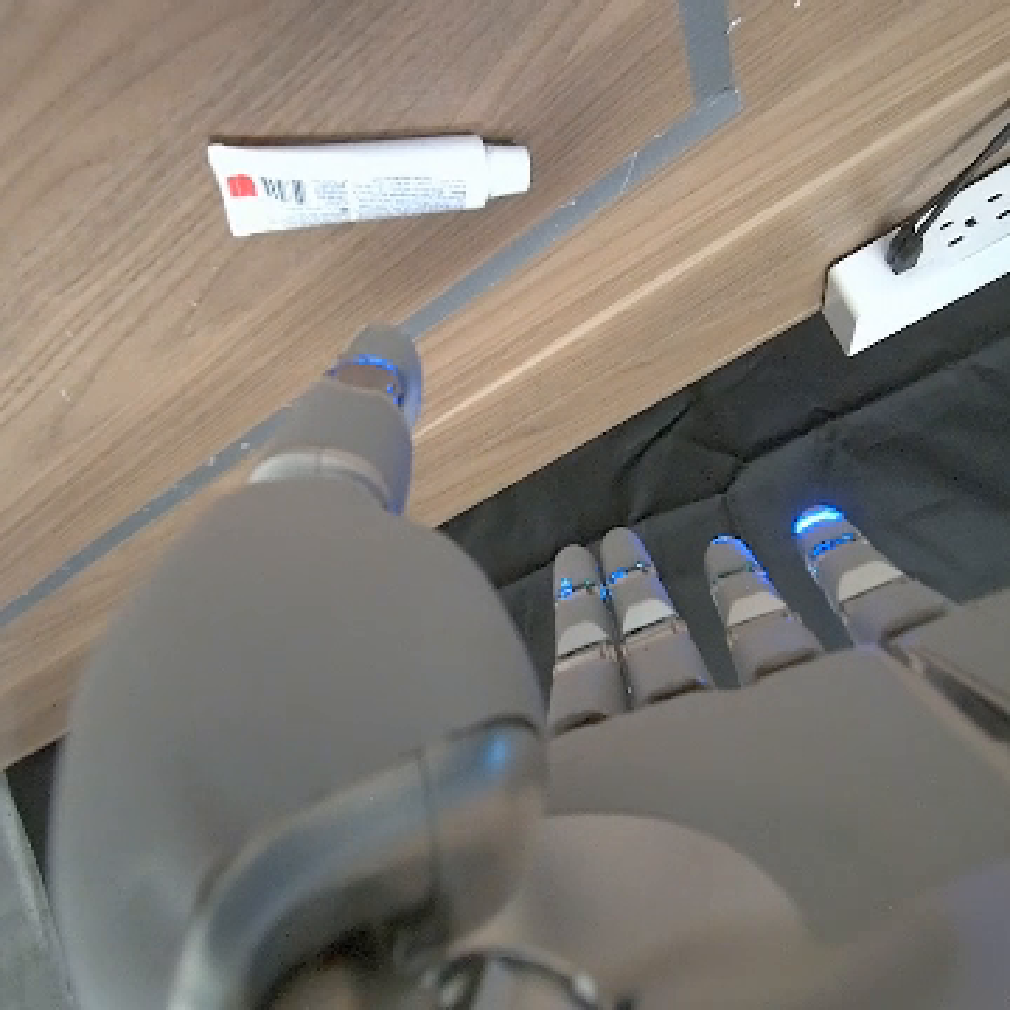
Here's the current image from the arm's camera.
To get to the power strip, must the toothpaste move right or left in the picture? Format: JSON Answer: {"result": "right"}
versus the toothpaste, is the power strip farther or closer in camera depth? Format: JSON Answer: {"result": "farther"}
